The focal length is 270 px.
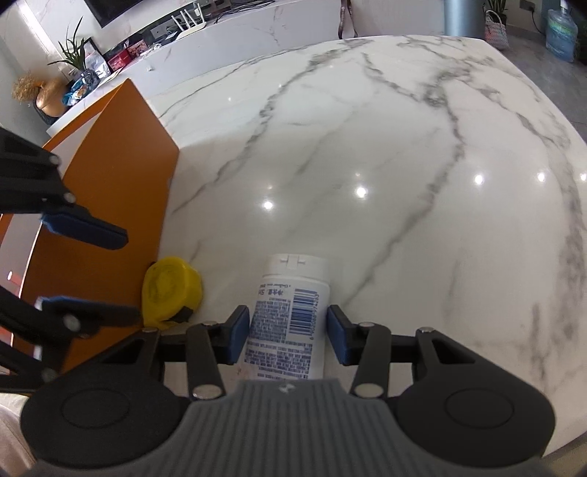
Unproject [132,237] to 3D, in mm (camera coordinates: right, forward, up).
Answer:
(-125, 186, 8)

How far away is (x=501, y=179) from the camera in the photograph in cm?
14.5

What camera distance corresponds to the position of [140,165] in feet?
0.681

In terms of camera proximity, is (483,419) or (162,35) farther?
(162,35)

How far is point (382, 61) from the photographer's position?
252 millimetres

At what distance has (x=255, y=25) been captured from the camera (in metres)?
1.082

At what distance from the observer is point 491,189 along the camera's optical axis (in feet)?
0.475

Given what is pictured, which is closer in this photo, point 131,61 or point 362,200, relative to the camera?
point 362,200

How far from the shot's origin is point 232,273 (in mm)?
168

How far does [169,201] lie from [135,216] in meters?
0.037

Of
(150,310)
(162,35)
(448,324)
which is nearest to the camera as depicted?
(448,324)

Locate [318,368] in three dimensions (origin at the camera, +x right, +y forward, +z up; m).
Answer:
(0.012, 0.112, -0.053)

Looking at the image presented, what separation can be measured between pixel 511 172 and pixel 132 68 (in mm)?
1927

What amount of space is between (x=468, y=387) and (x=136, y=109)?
0.302 metres

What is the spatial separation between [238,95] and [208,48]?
1376 millimetres

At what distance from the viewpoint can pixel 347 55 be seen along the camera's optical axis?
0.276m

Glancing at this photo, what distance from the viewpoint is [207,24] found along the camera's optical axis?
1105 millimetres

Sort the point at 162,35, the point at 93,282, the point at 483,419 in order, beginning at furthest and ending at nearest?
the point at 162,35
the point at 93,282
the point at 483,419

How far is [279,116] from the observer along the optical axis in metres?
0.237

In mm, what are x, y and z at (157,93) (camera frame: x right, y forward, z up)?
(-888, 1418, 1018)

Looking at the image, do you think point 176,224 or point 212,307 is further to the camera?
point 176,224

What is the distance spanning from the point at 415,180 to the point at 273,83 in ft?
0.702

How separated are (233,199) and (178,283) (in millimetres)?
75
